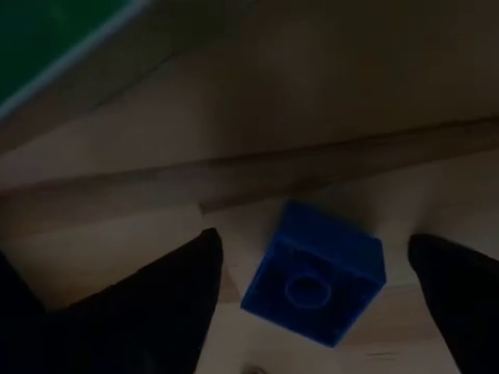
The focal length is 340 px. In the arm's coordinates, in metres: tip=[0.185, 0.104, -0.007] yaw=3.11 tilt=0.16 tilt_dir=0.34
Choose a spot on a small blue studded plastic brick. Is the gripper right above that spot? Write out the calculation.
Small blue studded plastic brick: at (319, 278)
Spot straight below the gripper: (324, 248)
Gap right in the picture ~ 0.000 m
Gap up in the picture ~ 0.001 m
Picture right, in the arm's axes = (cos(yaw), sin(yaw)) = (cos(3.11), sin(3.11)) = (-1.000, 0.032)
Picture up, in the arm's axes = (-sin(yaw), cos(yaw)) = (-0.032, -1.000)
Move = gap right * picture right + gap up * picture up = 0.000 * (-1.000, 0.032) + 0.001 * (-0.032, -1.000) = (0.000, -0.001) m
Target = tip + move = (0.185, 0.104) + (0.000, -0.001) = (0.185, 0.103) m
Distance to move = sqrt(0.000**2 + (-0.001)**2) = 0.001 m
Lined up (within 0.02 m)? 0.001 < 0.02, so yes
